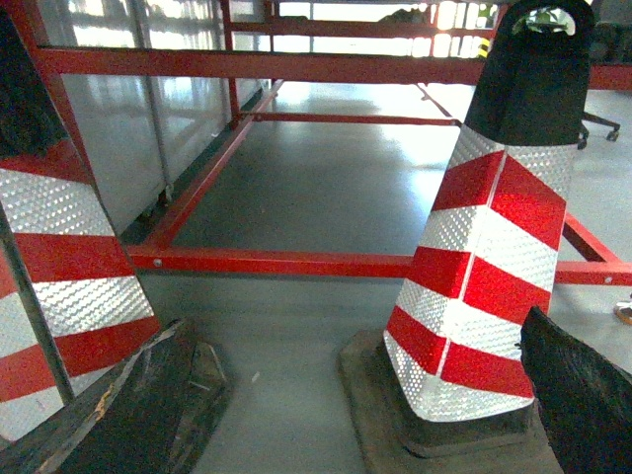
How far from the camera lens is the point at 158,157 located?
1.21m

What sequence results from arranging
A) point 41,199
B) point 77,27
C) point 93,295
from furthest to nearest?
point 77,27 → point 93,295 → point 41,199

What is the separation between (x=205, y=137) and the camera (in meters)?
1.64

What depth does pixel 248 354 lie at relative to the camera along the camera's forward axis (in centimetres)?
82.1

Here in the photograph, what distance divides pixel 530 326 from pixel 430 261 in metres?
0.49

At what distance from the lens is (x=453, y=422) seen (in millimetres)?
603

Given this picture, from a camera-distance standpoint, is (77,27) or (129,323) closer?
(129,323)

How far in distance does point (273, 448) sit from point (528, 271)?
479 millimetres

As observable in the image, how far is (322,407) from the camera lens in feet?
2.36

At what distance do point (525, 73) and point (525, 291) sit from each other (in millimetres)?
267

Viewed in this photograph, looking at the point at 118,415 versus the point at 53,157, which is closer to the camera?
the point at 118,415

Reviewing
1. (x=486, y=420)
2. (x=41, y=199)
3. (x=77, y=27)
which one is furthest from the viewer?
(x=77, y=27)

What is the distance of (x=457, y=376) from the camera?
1.845 ft

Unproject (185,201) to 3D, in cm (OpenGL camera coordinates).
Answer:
(-38.8, 12.8, -110.5)

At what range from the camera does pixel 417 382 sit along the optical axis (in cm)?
59.9

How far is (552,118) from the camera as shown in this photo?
1.402ft

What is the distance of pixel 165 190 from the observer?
1305 mm

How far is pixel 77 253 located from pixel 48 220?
0.168 feet

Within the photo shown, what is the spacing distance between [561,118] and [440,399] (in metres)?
0.40

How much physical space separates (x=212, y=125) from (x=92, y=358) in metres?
1.42

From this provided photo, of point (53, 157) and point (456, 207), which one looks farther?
point (456, 207)

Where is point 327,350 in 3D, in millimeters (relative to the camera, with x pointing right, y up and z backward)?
(4, -213, -834)

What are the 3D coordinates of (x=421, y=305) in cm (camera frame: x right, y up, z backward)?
(14.3, -8.6, -59.6)
